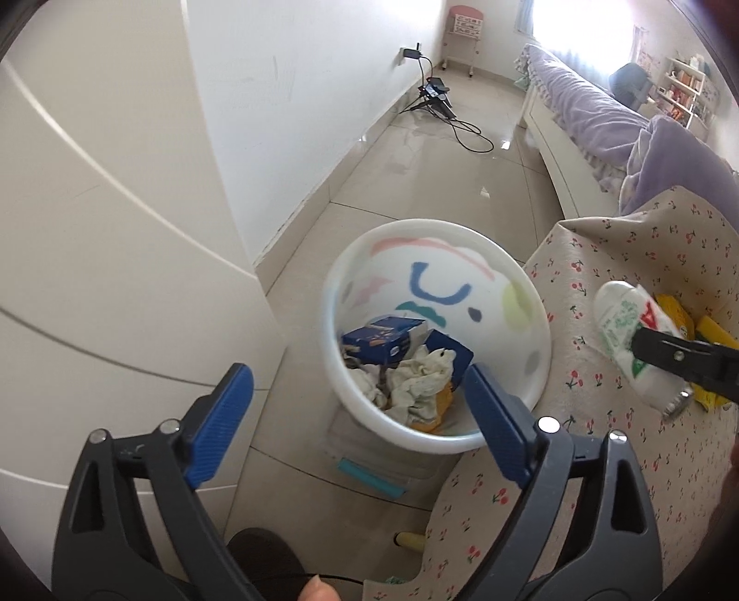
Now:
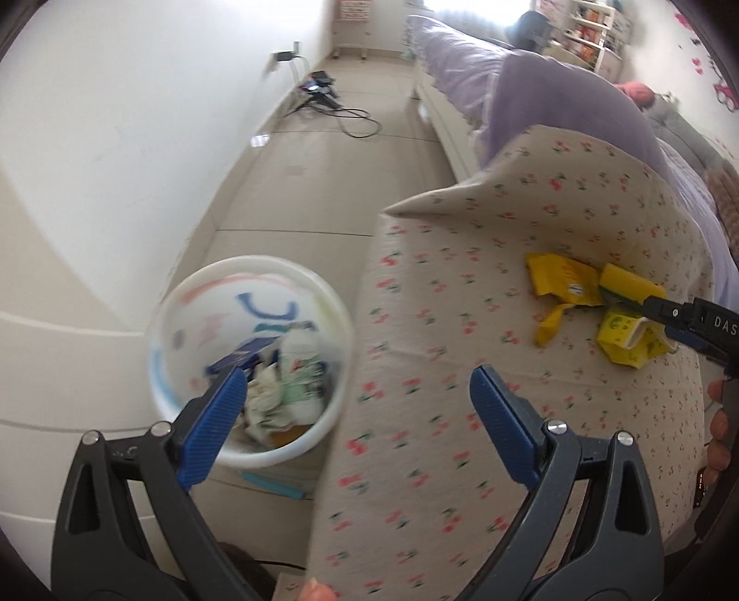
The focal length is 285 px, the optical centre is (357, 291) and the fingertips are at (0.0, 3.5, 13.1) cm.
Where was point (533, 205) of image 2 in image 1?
[671, 251]
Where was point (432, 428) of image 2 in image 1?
[608, 421]
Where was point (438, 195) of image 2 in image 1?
[607, 221]
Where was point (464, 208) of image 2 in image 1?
[625, 240]
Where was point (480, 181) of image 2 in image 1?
[640, 220]
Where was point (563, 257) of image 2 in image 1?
[678, 302]
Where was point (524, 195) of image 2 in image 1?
[668, 241]
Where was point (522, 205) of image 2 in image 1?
[665, 248]
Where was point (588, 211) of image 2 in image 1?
[703, 266]
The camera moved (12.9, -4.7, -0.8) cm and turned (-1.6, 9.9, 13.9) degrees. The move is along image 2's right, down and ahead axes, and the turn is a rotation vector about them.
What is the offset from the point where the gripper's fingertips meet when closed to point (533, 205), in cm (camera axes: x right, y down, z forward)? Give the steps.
Same point in image 1: (671, 251)
Lens distortion: too large to triangulate
Depth by eye ≈ 22.3 cm
Right of the camera ≈ 16.6 cm
Down from the camera ≈ -8.1 cm
From the fingertips = (right, down, depth) - fingertips = (16.6, -8.1, 22.3) - (0.0, 3.5, 13.1) = (16.6, -11.6, 9.2) cm
Between the fingers? no
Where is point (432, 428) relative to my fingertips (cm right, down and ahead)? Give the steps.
Same point in image 1: (608, 421)
Lens distortion: too large to triangulate
Depth by eye ≈ 17.7 cm
Right of the camera ≈ 5.2 cm
Down from the camera ≈ 9.6 cm
From the fingertips = (right, down, depth) - fingertips = (5.2, 9.6, 17.7) - (0.0, 3.5, 13.1) = (5.2, 6.1, 4.6) cm
Between the fingers? no
